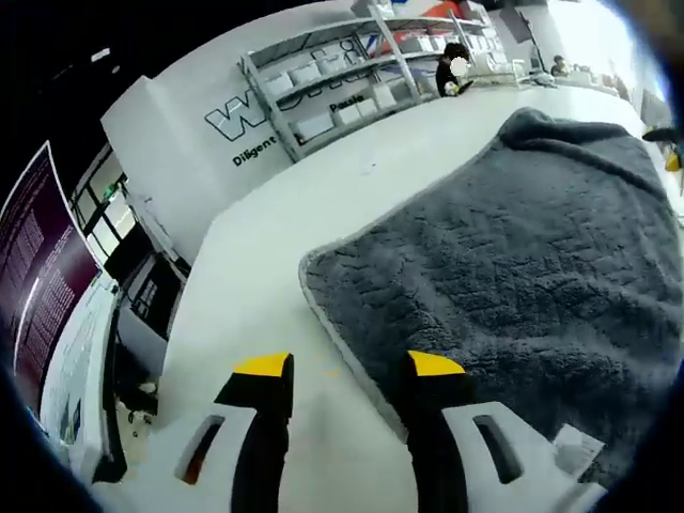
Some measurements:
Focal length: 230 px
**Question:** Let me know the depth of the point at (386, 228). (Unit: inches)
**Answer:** 9.1

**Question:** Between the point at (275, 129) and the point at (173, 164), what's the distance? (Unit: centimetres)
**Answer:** 117.0

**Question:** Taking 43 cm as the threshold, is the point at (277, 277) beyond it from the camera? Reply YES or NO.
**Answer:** NO

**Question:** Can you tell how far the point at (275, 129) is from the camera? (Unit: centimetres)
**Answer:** 212.1

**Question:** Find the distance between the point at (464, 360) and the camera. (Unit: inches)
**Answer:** 4.1

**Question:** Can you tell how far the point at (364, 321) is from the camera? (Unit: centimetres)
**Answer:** 15.5

